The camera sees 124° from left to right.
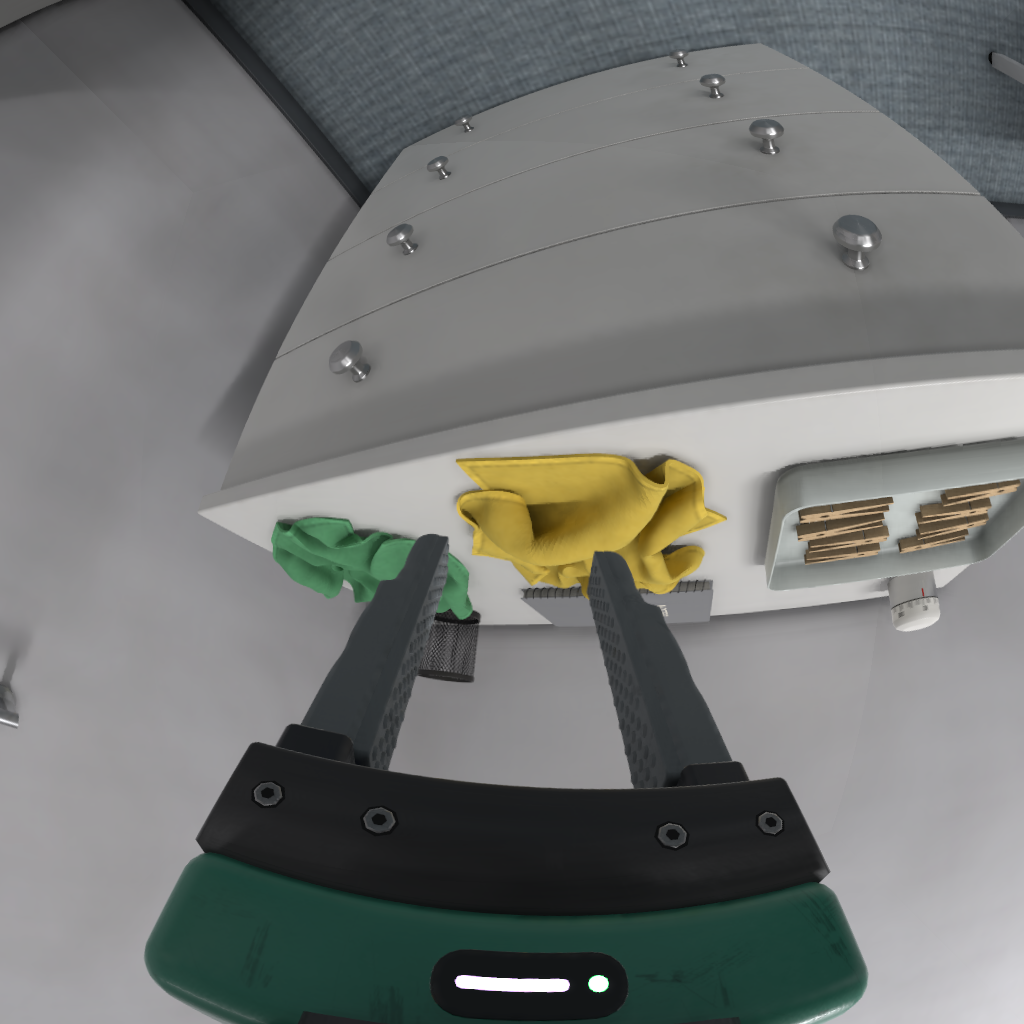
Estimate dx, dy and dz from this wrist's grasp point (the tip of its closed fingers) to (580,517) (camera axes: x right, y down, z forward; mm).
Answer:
(41, -15, 131)

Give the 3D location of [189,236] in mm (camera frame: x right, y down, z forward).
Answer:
(-514, -439, 538)

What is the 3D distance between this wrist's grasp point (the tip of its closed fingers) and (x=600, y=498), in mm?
136

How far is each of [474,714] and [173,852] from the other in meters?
0.514

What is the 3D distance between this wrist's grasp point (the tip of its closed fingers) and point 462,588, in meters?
0.323

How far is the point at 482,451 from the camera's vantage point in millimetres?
275

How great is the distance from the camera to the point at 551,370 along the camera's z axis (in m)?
0.293

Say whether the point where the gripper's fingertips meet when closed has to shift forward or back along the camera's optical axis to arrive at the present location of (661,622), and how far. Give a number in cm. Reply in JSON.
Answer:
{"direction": "back", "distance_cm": 4.7}

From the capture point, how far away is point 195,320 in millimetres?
567

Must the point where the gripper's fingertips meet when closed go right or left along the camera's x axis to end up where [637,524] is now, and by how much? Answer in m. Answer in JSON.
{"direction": "right", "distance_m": 0.073}

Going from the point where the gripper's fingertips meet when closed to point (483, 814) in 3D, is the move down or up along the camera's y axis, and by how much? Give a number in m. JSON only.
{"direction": "down", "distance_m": 0.019}

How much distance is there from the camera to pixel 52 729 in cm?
31.7

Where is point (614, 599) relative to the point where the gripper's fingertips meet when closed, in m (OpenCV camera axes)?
(0.027, 0.006, -0.036)

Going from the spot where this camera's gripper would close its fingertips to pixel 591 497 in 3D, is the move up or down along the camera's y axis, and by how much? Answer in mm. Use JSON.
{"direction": "up", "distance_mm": 28}

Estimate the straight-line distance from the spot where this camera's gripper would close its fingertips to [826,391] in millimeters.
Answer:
175

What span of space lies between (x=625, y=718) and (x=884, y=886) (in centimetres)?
65.5

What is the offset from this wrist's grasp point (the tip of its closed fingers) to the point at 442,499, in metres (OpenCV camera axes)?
(-0.053, -0.028, 0.170)

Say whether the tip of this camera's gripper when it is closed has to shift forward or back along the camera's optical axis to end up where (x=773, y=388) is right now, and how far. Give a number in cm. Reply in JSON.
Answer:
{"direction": "forward", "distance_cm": 4.0}

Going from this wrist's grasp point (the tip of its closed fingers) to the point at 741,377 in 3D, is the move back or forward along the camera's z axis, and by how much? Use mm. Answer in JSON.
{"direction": "forward", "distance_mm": 51}
